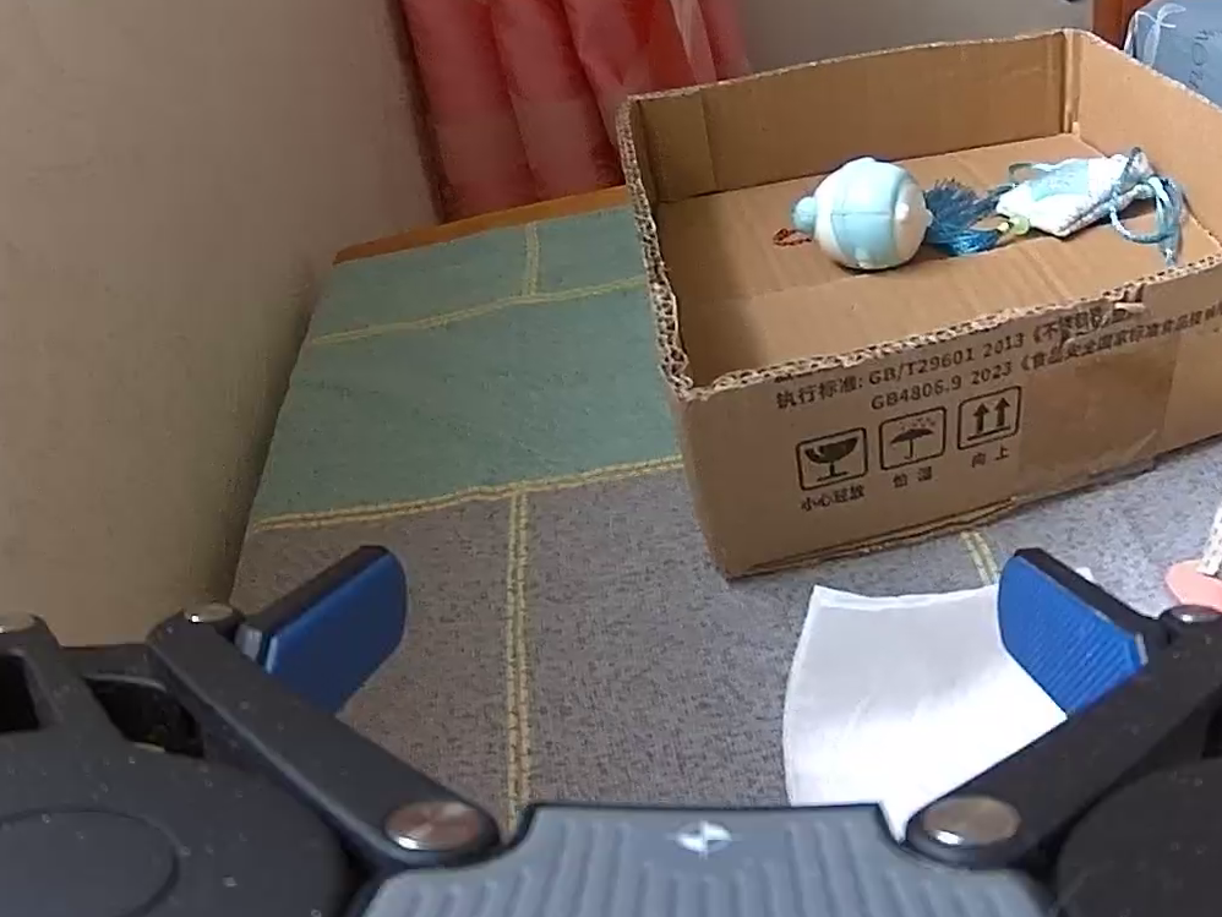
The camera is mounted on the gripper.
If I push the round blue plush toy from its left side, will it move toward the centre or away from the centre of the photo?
Away from the centre
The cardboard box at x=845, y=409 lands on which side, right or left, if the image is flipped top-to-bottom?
Right
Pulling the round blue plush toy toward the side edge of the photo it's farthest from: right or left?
Left
